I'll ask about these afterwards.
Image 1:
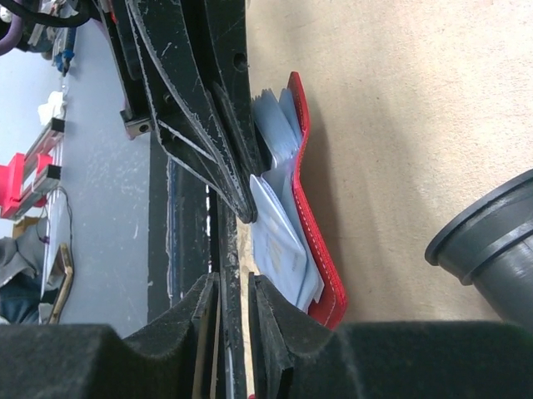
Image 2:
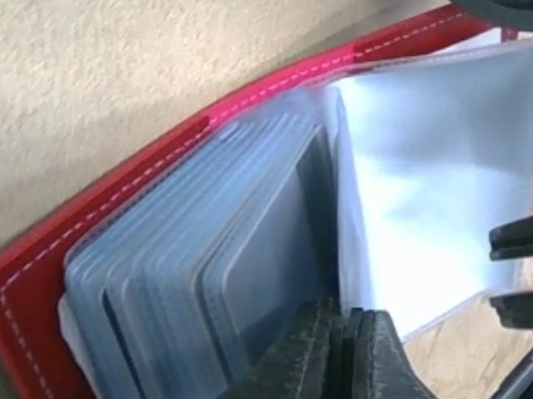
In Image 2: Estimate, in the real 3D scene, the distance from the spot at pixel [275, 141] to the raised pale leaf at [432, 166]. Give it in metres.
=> 0.051
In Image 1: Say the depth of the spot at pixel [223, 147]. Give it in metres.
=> 0.180
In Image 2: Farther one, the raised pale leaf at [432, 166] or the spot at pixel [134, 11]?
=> raised pale leaf at [432, 166]
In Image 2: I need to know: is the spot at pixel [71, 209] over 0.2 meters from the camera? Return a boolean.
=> false
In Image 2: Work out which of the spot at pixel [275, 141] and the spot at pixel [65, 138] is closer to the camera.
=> spot at pixel [65, 138]
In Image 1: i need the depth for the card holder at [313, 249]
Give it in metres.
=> 0.174
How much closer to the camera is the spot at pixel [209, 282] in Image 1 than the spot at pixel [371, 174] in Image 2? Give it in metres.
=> 0.056
